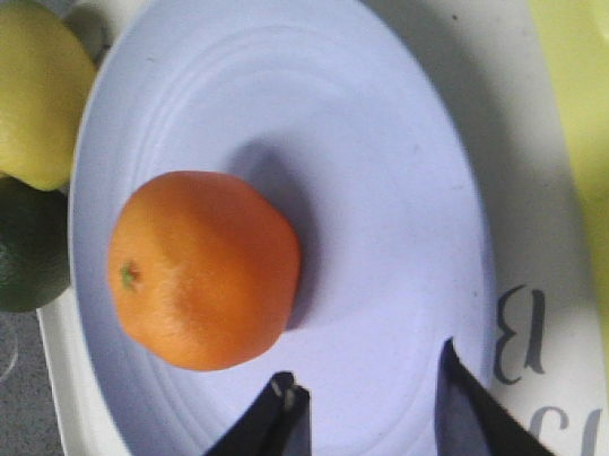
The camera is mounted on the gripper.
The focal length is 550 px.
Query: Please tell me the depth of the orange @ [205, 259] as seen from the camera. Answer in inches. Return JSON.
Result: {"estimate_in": 6.9}
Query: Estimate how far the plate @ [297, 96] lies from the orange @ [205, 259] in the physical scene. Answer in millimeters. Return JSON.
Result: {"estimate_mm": 79}
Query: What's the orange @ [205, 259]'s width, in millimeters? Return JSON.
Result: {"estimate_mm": 66}
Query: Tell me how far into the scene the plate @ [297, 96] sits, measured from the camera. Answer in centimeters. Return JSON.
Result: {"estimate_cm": 21.5}
